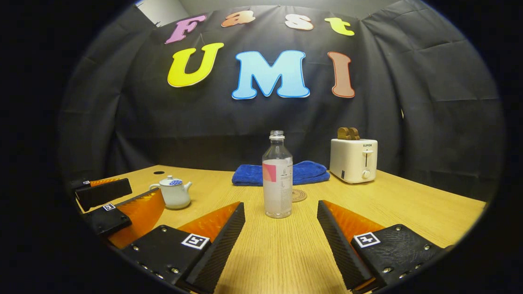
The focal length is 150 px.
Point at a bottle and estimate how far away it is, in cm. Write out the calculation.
Location: (277, 160)
Endpoints: (262, 174), (292, 174)
Size in the image = 292 - 262 = 30 px
Real size ~ 5.3 cm
Depth = focal length * real size / size in the image = 150 * 5.3 / 30 = 26.5 cm
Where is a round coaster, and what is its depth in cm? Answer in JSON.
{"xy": [298, 195], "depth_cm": 38.1}
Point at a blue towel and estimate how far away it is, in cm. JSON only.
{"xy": [311, 172], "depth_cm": 51.5}
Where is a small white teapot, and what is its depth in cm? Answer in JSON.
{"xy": [176, 196], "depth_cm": 24.7}
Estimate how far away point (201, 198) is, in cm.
33.5
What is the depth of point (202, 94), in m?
0.605
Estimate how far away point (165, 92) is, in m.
0.572
